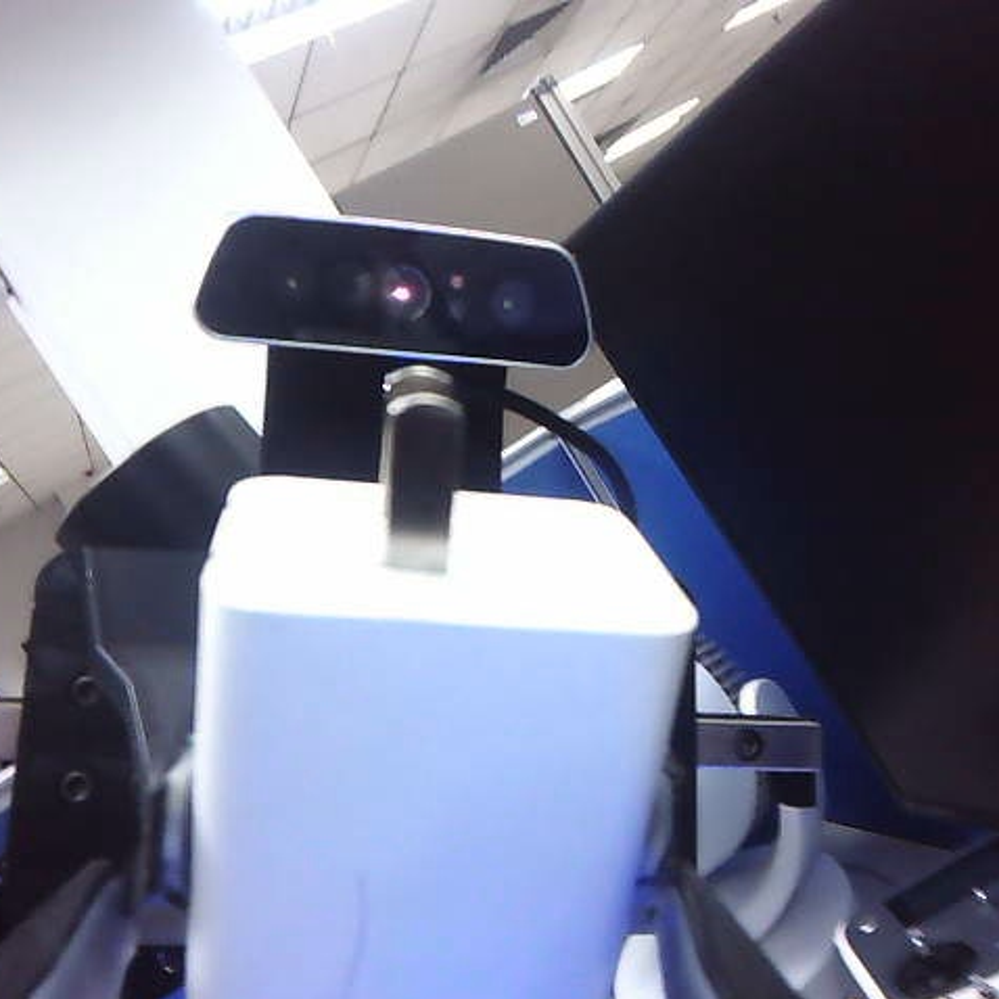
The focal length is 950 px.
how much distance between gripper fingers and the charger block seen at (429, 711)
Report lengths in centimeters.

Approx. 2.8 cm.

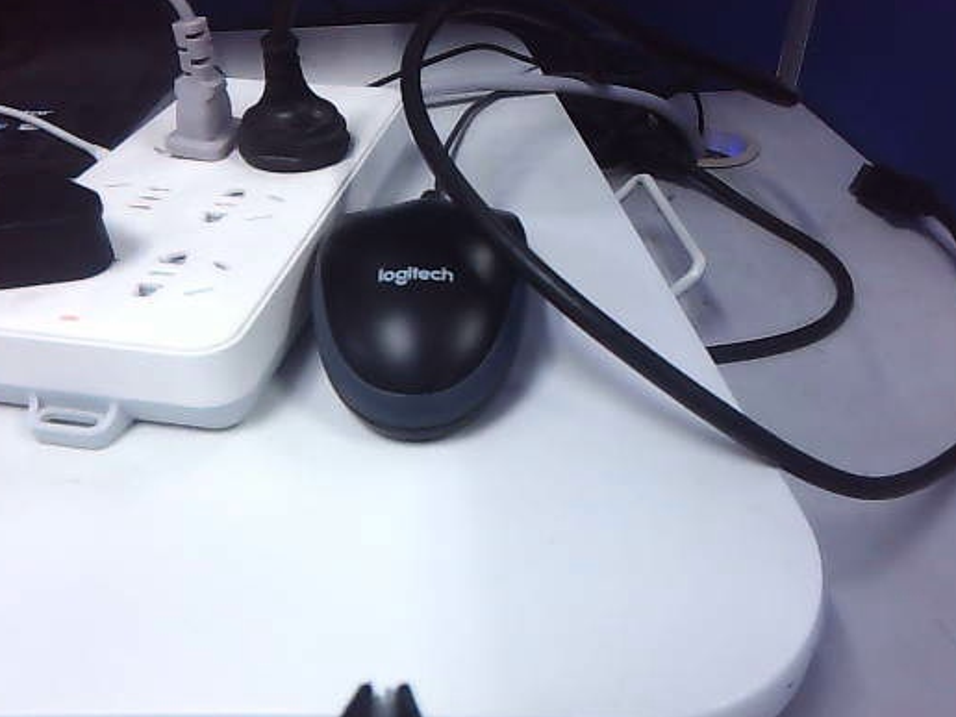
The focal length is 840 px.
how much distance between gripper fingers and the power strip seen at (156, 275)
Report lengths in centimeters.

Approx. 17.0 cm.

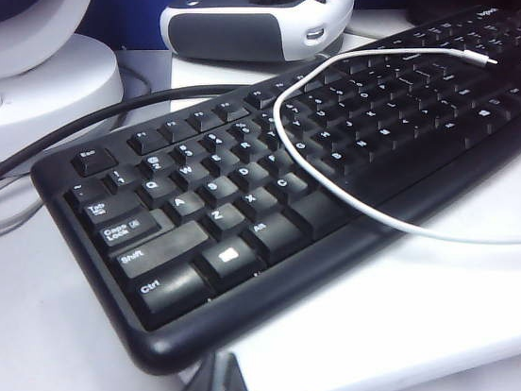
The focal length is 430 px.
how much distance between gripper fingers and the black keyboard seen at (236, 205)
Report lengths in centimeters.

Approx. 10.7 cm.

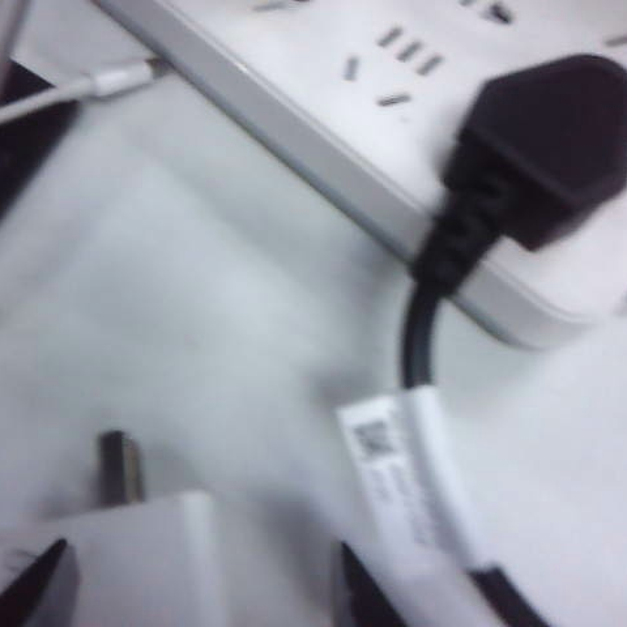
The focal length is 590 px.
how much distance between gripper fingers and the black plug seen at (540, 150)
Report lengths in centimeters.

Approx. 9.4 cm.

